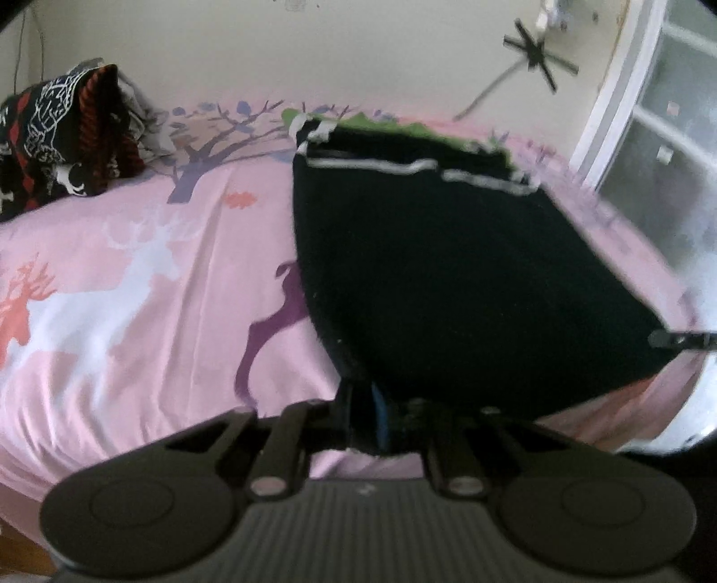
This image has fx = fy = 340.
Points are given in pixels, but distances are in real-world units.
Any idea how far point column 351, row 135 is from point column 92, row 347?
373 millimetres
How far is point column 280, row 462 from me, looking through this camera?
66 millimetres
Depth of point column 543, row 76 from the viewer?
552 millimetres
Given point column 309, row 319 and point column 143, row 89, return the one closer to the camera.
point column 309, row 319
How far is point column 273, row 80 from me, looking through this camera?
502 millimetres
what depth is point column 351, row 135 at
389 millimetres
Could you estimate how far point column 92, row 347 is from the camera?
153 millimetres
